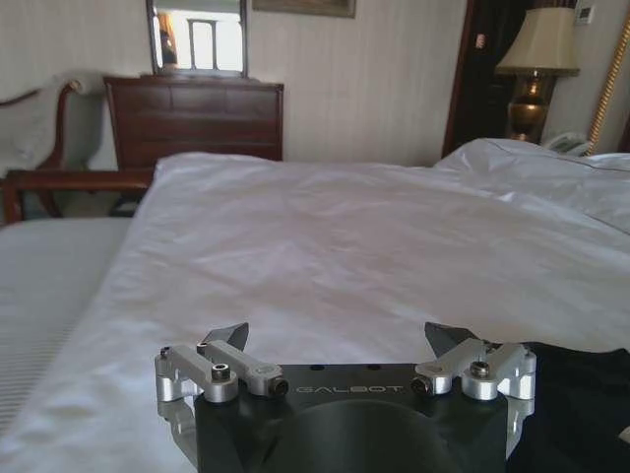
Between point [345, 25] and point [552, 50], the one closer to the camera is point [552, 50].
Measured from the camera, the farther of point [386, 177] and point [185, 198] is point [386, 177].
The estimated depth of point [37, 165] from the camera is 230cm.
